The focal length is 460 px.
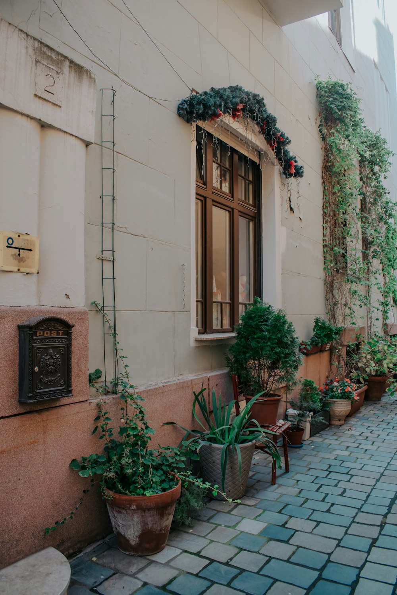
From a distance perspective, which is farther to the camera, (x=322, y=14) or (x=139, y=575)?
(x=322, y=14)

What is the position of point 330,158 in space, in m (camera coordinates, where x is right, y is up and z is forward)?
(2.43, 2.58, 8.42)

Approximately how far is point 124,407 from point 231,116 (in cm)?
335

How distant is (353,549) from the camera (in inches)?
121

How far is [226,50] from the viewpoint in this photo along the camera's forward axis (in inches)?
207

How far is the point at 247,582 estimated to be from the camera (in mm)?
2664

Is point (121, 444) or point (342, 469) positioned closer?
point (121, 444)

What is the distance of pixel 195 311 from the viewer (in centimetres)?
482

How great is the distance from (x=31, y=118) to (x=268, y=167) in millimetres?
4183

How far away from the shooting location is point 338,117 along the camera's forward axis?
8289 millimetres

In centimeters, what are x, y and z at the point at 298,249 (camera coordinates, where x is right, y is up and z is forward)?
(158, 76, 720)

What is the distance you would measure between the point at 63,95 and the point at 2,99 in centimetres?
48

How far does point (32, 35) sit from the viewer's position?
2.85m

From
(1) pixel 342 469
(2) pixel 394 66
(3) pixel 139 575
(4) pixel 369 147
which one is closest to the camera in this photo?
(3) pixel 139 575

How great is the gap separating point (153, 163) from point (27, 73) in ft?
4.52

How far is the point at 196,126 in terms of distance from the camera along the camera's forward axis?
4.81 meters

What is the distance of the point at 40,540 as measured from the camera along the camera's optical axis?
9.05 ft

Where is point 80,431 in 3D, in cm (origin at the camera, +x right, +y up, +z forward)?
(-79, -90, 305)

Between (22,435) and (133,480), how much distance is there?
0.80m

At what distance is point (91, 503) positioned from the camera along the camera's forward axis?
3141 mm

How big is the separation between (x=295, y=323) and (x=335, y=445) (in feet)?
6.40

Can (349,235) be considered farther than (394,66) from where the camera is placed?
No

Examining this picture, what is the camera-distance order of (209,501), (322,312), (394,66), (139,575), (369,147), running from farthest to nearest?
1. (394,66)
2. (369,147)
3. (322,312)
4. (209,501)
5. (139,575)
